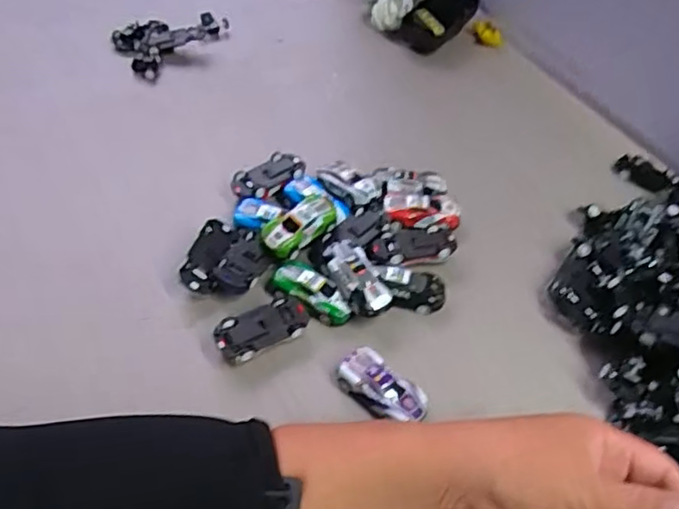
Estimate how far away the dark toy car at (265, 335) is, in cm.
43.2
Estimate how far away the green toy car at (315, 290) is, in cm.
45.1
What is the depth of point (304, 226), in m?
0.46
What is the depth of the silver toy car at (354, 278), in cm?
45.1
